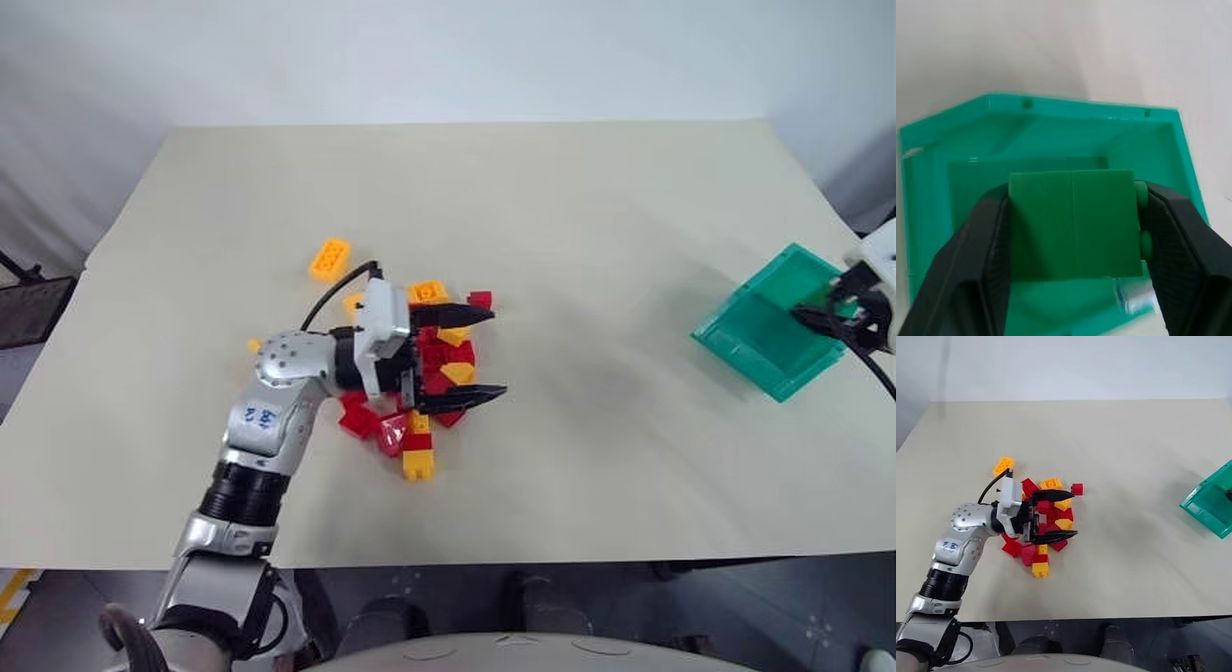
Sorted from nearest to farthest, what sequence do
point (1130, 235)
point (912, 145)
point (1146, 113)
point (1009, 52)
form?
point (1130, 235) < point (912, 145) < point (1146, 113) < point (1009, 52)

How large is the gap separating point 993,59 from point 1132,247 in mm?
187

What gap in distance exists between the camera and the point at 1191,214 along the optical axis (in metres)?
0.071

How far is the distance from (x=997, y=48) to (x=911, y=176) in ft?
0.452

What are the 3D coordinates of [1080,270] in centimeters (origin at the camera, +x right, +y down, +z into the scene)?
(0.5, 3.1, 8.2)

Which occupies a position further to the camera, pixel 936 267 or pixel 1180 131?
pixel 1180 131

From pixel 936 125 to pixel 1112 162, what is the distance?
0.154m

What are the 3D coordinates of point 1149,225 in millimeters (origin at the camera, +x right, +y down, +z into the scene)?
(26, 18, 84)

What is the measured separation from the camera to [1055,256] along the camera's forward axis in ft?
0.273

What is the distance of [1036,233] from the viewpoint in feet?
0.275

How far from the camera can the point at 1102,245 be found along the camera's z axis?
0.083 meters

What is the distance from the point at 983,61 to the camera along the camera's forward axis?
210mm

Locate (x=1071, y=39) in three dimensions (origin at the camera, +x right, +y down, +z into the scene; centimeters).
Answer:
(0.7, -12.1, 25.9)

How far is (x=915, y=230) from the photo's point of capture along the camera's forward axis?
12.2 cm

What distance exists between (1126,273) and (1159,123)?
0.119 m

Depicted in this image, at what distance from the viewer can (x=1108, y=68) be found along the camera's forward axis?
272 mm

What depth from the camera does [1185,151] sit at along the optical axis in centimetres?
19.4

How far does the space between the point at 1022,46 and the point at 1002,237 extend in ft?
0.660

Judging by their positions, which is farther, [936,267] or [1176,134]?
[1176,134]

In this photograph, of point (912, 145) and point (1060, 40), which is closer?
point (912, 145)

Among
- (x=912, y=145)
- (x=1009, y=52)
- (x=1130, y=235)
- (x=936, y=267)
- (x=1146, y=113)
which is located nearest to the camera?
(x=936, y=267)

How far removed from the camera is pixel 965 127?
11.9 centimetres

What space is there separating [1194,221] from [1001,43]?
0.685 feet
